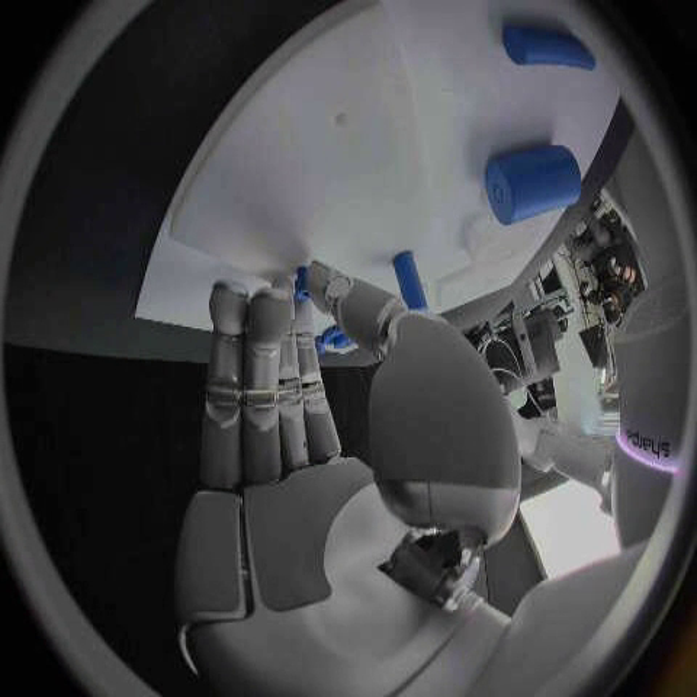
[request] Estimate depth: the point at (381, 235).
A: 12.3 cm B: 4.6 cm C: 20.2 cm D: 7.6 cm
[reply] A
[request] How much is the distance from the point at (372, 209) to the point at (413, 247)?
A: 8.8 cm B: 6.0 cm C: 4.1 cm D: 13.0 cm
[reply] B
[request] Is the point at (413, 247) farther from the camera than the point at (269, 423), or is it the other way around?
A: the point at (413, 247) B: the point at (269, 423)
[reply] A
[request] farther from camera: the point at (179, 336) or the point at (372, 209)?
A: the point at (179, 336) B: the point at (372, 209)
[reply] A
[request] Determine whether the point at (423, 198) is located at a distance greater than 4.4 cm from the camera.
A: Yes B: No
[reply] A
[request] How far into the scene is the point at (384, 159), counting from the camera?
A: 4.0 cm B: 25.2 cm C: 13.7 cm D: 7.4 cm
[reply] D
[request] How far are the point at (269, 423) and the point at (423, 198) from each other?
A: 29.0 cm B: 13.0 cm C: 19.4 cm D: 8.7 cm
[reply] B
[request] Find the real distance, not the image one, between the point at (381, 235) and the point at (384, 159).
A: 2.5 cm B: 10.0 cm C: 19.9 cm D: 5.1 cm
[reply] D
